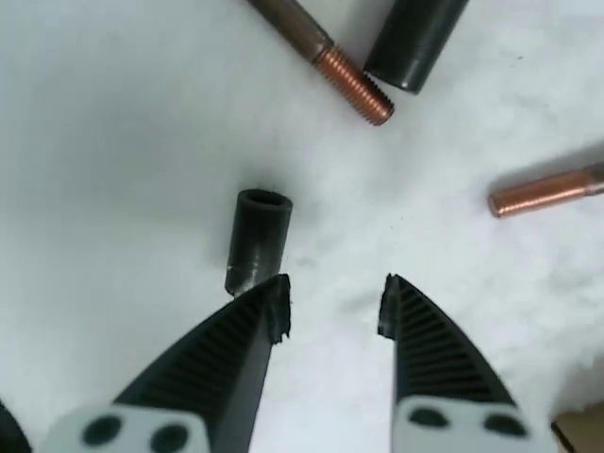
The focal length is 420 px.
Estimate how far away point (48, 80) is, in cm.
12.9
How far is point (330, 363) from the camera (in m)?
0.170
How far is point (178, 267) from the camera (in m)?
0.153
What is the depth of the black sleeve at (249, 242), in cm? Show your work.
Physical size ≈ 1.7 cm
Edge pixels: (230, 240), (283, 248)
Apparent size = √((283 − 230)² + (248 − 240)²) = 54 px
Distance = focal length × physical size ÷ apparent size = 420 × 1.7 ÷ 54 = 13.2 cm
